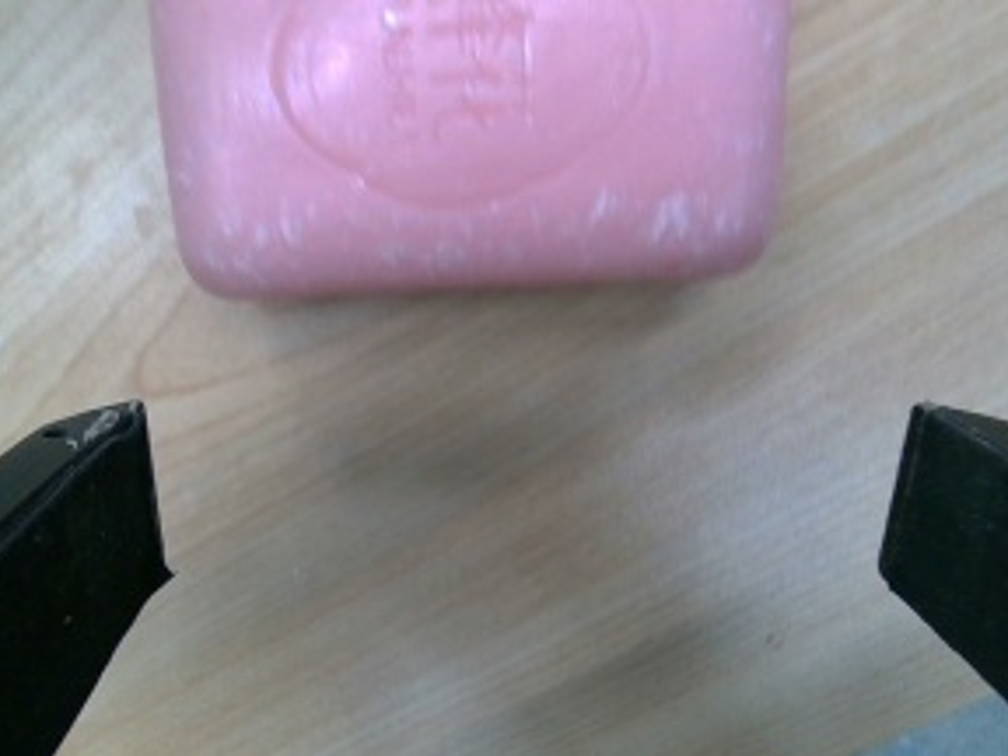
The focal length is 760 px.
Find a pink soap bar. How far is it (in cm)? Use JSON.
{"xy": [421, 145], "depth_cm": 9.0}
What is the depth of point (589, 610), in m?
0.14
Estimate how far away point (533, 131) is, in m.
0.09
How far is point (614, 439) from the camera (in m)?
0.13
